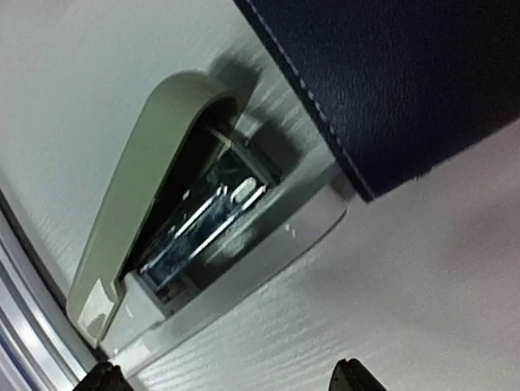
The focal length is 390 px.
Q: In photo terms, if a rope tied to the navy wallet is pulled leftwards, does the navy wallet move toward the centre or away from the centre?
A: toward the centre
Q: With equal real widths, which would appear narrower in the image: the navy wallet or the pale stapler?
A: the pale stapler
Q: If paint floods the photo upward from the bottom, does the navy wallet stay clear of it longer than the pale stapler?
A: yes
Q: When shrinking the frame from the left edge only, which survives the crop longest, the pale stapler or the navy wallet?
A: the navy wallet
